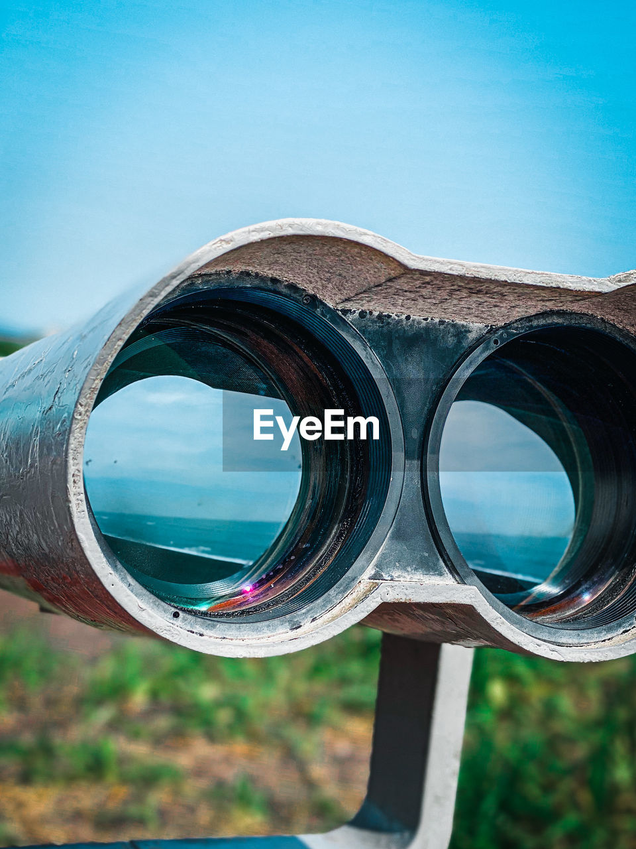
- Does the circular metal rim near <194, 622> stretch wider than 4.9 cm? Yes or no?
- Yes
